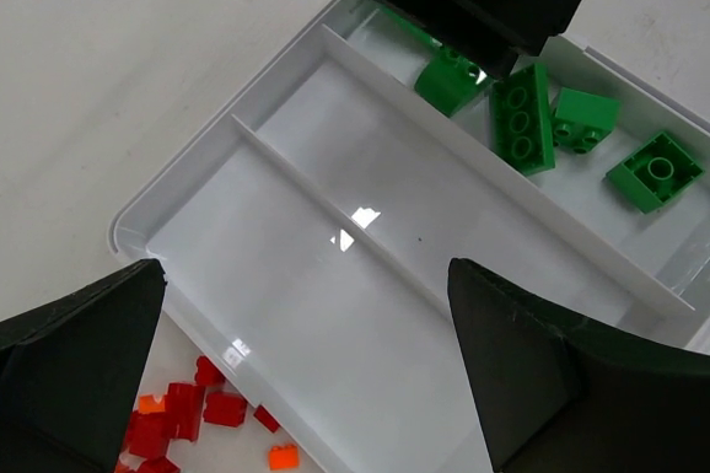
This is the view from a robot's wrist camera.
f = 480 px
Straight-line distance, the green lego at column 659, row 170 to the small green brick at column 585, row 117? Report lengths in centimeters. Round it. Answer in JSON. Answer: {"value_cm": 5}
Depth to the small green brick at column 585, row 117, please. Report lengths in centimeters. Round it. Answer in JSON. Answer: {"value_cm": 26}
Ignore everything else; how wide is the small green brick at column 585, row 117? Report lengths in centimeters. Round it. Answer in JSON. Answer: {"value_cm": 3}
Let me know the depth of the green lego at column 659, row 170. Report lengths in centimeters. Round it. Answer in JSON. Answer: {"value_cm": 27}
